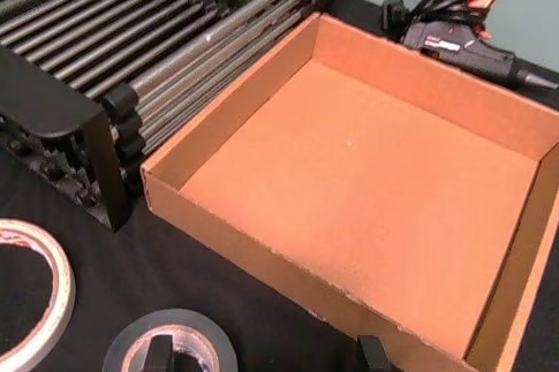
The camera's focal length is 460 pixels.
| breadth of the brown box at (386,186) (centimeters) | 20.3 |
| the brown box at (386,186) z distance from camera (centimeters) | 30.0 |
